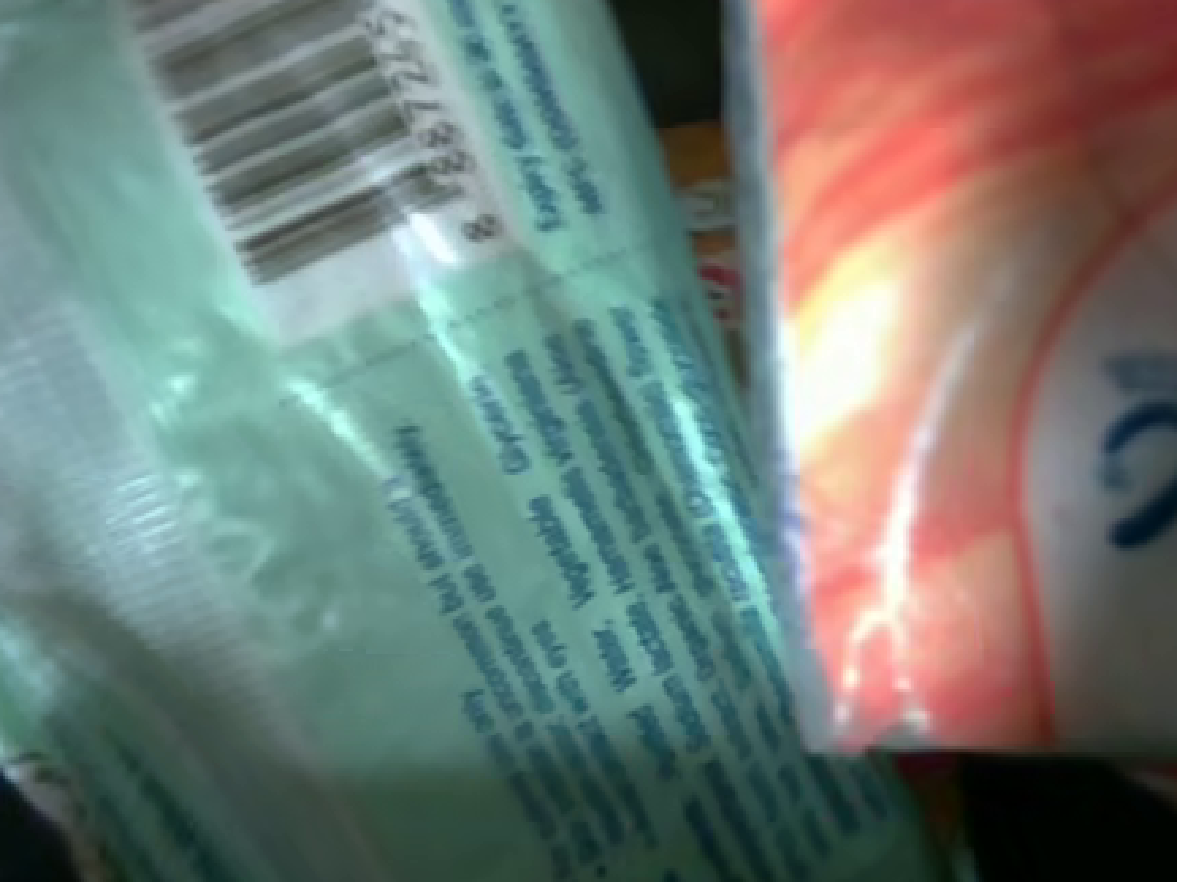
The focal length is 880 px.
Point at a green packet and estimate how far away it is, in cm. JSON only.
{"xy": [250, 329], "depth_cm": 5.5}
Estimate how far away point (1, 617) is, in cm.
5.9
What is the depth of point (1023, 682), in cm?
6.1
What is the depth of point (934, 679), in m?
0.06
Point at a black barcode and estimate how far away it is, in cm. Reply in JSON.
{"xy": [321, 180], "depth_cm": 5.5}
